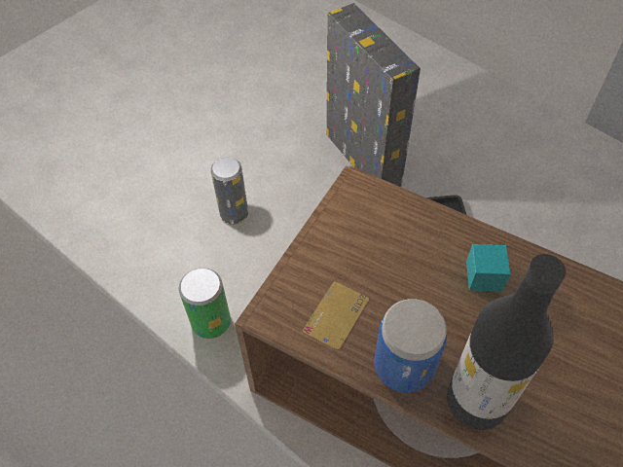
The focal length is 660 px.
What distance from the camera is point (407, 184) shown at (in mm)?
1281

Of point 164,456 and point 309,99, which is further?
point 164,456

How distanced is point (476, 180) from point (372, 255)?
0.462m

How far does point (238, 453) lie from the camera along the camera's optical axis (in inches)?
70.65

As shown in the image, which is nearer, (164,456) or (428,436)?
(428,436)

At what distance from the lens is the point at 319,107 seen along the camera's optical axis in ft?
4.601

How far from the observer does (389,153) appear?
3.827 feet

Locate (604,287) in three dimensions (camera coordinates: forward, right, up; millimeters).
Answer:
(880, 397, -73)

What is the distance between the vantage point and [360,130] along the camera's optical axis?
1203 mm

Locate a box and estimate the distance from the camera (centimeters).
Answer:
(369, 94), 111.0 centimeters

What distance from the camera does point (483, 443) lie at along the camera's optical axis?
0.763 meters

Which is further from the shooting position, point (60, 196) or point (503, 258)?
point (60, 196)

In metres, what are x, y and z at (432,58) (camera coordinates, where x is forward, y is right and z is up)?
(1.489, 0.275, 0.397)

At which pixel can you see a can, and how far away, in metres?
(230,190), 1.144 metres

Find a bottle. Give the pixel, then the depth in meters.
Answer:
(505, 348), 0.614 meters

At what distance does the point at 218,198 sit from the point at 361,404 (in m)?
0.434

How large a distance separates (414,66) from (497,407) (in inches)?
22.01

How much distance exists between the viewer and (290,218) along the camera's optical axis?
1.237 metres

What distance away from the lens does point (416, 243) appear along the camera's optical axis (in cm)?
92.4

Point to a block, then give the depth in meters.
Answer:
[488,268], 0.847 meters

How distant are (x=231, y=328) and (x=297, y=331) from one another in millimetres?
286
